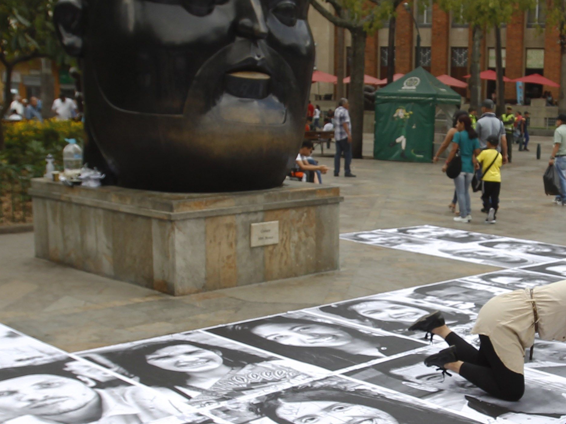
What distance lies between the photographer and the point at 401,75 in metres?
48.8

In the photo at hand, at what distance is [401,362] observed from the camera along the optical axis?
6.14 metres

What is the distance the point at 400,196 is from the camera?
1568 centimetres

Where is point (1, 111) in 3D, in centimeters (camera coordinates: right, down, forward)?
(-489, -176, 1496)

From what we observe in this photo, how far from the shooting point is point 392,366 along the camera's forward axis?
19.8 ft

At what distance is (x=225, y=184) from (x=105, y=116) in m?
1.35

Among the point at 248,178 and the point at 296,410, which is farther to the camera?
the point at 248,178

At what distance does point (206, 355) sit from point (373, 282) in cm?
279

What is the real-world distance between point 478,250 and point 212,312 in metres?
4.45

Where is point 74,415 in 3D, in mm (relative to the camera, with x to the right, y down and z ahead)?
(-1220, 1197, 5159)

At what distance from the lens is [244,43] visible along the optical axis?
774 centimetres

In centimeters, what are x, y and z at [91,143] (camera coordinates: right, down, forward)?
(-201, -73, 897)

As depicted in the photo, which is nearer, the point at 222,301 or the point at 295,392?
the point at 295,392

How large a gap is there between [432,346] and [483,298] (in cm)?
177

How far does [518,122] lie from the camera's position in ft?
95.1

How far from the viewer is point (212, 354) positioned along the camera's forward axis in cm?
624

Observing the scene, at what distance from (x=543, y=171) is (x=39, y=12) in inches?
532

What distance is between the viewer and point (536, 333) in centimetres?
525

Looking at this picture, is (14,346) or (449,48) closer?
(14,346)

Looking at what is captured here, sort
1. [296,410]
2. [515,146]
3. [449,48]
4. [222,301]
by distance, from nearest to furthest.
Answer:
1. [296,410]
2. [222,301]
3. [515,146]
4. [449,48]

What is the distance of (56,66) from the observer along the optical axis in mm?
31309

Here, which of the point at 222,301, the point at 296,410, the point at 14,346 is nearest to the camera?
the point at 296,410

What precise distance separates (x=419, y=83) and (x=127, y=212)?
50.9ft
